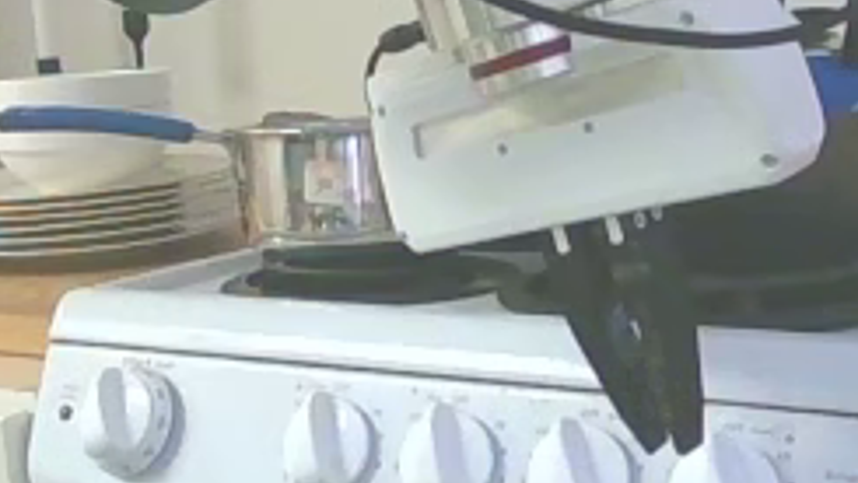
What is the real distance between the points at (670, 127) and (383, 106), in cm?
14.4
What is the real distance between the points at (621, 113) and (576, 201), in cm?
4.4
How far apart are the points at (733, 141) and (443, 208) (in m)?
0.148
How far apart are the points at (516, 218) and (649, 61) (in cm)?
9.6
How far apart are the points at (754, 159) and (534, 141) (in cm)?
9.8
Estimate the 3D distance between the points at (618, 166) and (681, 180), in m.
0.027
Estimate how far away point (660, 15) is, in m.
0.475
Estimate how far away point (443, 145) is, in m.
0.576
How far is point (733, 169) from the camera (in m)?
0.483
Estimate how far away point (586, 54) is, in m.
0.507
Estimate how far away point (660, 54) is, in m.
0.493
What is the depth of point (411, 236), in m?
0.600
